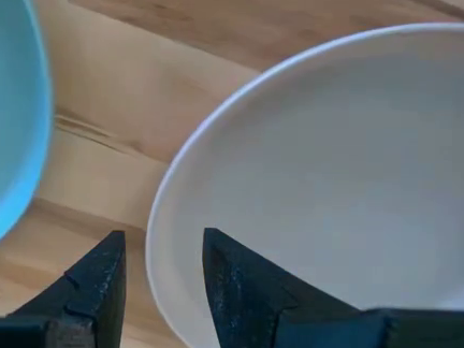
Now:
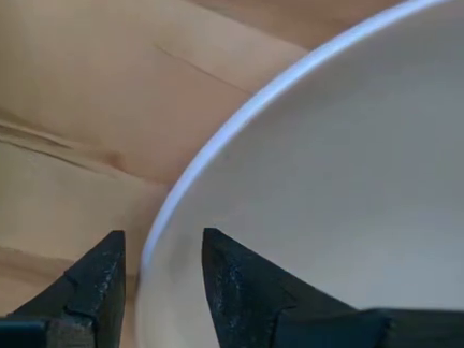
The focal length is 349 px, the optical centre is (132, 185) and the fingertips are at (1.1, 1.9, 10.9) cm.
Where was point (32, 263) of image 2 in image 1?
[79, 217]
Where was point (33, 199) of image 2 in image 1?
[83, 171]
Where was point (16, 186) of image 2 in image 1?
[73, 161]
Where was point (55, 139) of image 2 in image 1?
[100, 130]
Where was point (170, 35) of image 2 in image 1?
[174, 66]
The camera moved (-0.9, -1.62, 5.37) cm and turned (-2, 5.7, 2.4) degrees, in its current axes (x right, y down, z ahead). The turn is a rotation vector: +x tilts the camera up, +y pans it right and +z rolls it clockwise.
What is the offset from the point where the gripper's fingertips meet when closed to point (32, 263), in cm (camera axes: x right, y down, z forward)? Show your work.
Match in image 1: (79, 217)
Lens distortion: small
Without the rotation = (79, 217) rotated by (2, -5.7, -2.4) degrees = (44, 208)
Parallax in y = 208 - 263 = -55 px
Pixels from centre = 208 - 185 = 23 px
Depth = (focal length · move down - pixels from centre · move ahead) / parallax = (349 · (-1.62) - 23 · 5.37) / (-55) = (-565.38 - 123.51) / (-55) = -688.89 / (-55) = 12.5 cm
Right of the camera = (x - centre x) · depth / focal length = (32 - 132) · 12.5 / 349 = -3.6 cm
Down from the camera = (y - centre y) · depth / focal length = (263 - 185) · 12.5 / 349 = 2.8 cm
Offset = (right, down, depth) - fingertips = (-3.6, 2.8, 12.5) - (1.1, 1.9, 10.9) = (-4.7, 0.9, 1.6) cm
Between the fingers? maybe
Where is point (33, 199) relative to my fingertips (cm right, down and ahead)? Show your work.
Match in image 1: (83, 171)
Lens distortion: small
Without the rotation = (83, 171) rotated by (2, -5.7, -2.4) degrees = (46, 161)
Parallax in y = 161 - 199 = -38 px
Pixels from centre = 161 - 185 = -24 px
Depth = (focal length · move down - pixels from centre · move ahead) / parallax = (349 · (-1.62) - (-24) · 5.37) / (-38) = (-565.38 - (-128.88)) / (-38) = -436.5 / (-38) = 11.5 cm
Right of the camera = (x - centre x) · depth / focal length = (33 - 132) · 11.5 / 349 = -3.3 cm
Down from the camera = (y - centre y) · depth / focal length = (199 - 185) · 11.5 / 349 = 0.5 cm
Offset = (right, down, depth) - fingertips = (-3.3, 0.5, 11.5) - (1.1, 1.9, 10.9) = (-4.4, -1.4, 0.6) cm
Between the fingers? maybe
